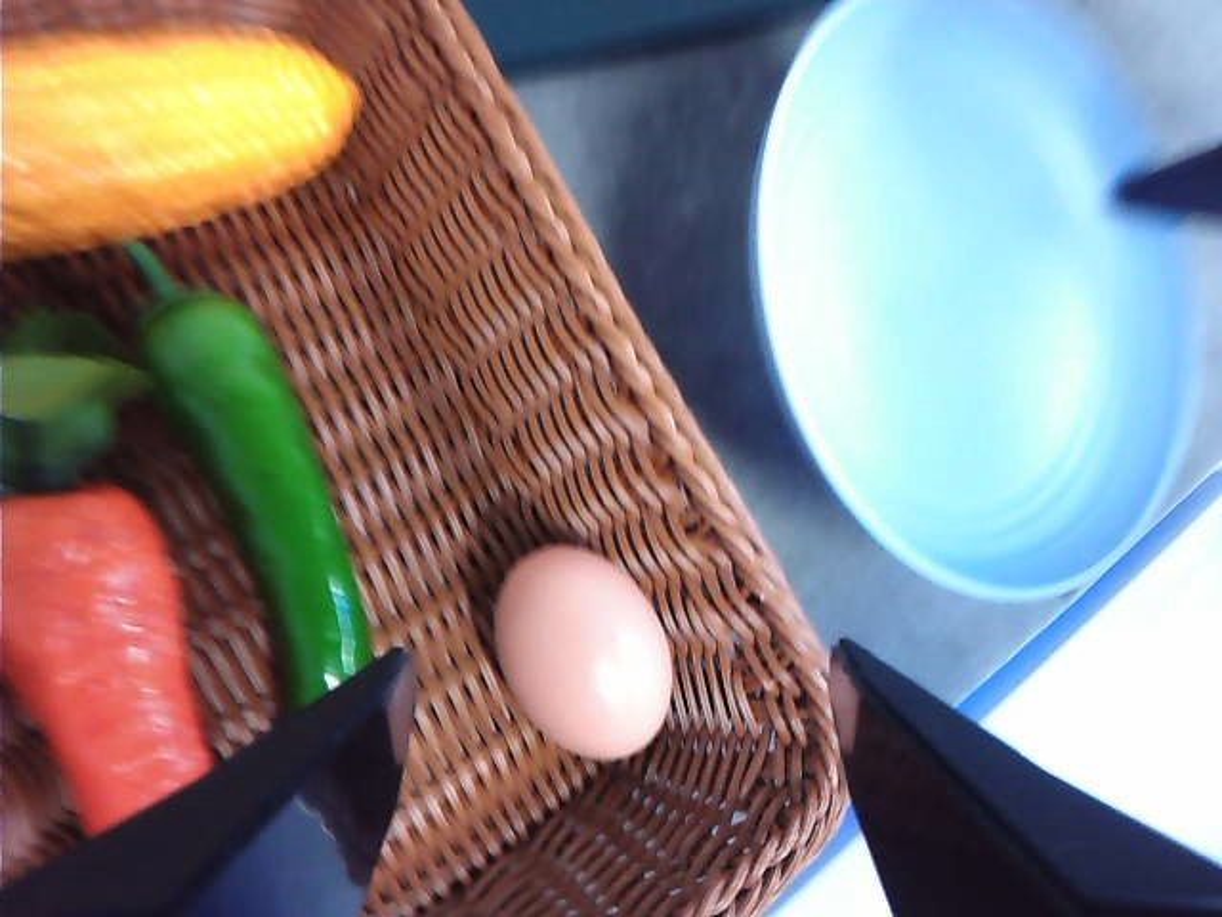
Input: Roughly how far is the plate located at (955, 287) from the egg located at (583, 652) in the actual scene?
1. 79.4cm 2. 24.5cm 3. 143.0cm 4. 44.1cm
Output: 2.
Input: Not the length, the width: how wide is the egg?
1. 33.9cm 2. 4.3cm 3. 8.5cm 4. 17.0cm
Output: 2.
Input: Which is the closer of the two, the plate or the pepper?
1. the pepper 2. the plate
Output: 1.
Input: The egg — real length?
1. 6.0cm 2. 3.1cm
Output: 1.
